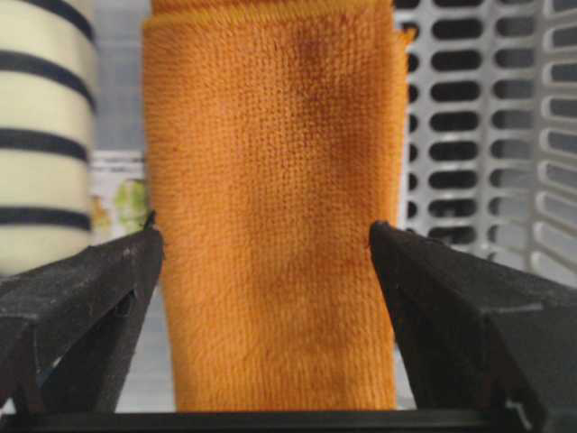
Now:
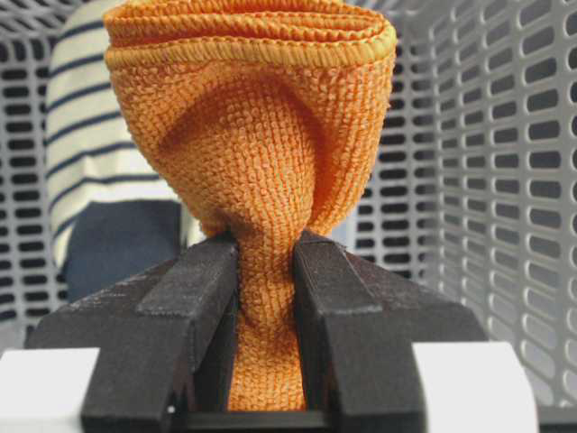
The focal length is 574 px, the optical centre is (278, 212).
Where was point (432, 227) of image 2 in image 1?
[526, 193]
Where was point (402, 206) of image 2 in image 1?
[472, 150]
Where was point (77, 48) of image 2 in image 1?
out of view
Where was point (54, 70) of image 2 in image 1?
out of view
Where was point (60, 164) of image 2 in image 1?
out of view
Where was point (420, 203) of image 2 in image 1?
[505, 147]
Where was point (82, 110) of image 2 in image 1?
out of view
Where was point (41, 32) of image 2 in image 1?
out of view
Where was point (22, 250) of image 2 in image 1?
out of view
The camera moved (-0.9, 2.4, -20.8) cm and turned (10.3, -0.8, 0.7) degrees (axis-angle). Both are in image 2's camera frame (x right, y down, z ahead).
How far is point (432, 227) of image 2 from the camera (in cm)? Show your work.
In image 1: (526, 193)
Lens distortion: small
With the camera's turn undone = (526, 193) rotated by (-10.3, 0.8, -0.7) degrees = (538, 294)
Shift in x = 538 - 432 = 106 px
Pixels from centre = 538 - 278 = 260 px
Depth = (focal length * move right - pixels from centre * move ahead) / shift = (574 * (-0.9) - 260 * (-20.8)) / 106 = (-516.6 - (-5408)) / 106 = 4891.4 / 106 = 46.1 cm
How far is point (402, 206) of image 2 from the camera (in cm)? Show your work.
In image 1: (472, 150)
Lens distortion: small
With the camera's turn undone = (472, 150) rotated by (-10.3, 0.8, -0.7) degrees = (480, 251)
Shift in x = 480 - 402 = 78 px
Pixels from centre = 480 - 278 = 202 px
Depth = (focal length * move right - pixels from centre * move ahead) / shift = (574 * (-0.9) - 202 * (-20.8)) / 78 = (-516.6 - (-4201.6)) / 78 = 3685 / 78 = 47.2 cm
